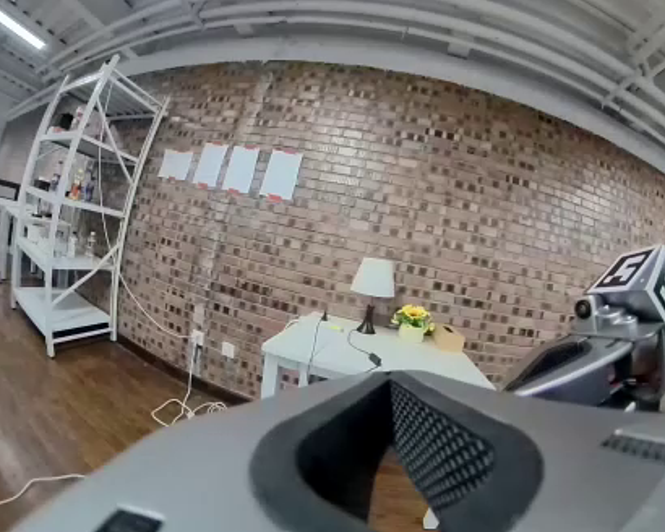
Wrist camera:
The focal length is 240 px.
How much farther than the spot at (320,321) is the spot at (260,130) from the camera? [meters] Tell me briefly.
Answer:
About 0.34 metres further away.
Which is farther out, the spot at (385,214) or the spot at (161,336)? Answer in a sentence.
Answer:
The spot at (161,336) is more distant.
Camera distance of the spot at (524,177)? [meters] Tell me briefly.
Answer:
Approximately 1.13 metres.
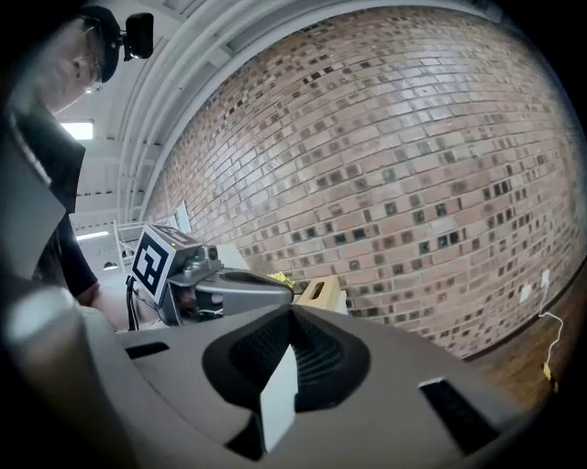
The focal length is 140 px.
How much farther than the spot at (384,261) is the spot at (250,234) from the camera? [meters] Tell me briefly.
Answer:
About 0.26 metres further away.
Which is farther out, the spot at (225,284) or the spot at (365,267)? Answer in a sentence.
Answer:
The spot at (365,267) is more distant.
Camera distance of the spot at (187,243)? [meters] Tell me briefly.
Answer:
Approximately 0.14 metres.
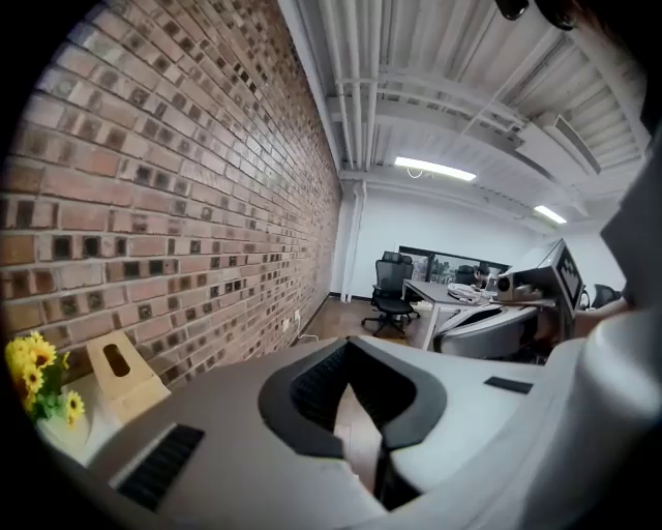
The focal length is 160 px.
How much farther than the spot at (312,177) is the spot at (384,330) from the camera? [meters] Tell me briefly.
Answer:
About 0.73 metres further away.
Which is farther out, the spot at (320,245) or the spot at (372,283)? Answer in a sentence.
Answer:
The spot at (372,283) is more distant.
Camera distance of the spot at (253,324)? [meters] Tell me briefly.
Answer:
Approximately 0.79 metres.
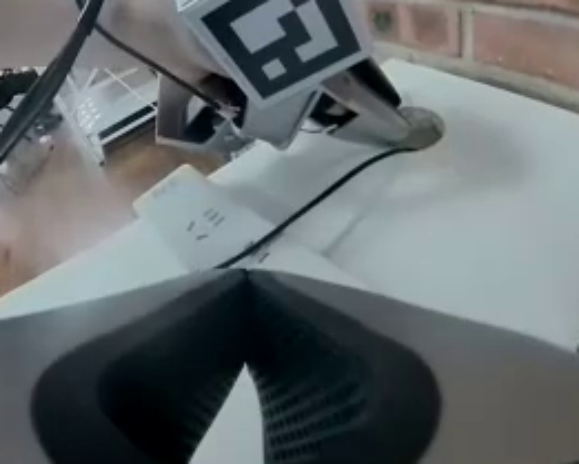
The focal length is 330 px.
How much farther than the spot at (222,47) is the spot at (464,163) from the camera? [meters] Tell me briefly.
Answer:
About 0.11 metres further away.
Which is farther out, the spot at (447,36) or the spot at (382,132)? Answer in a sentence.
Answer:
The spot at (447,36) is more distant.
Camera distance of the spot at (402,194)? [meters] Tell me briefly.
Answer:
Approximately 0.23 metres.
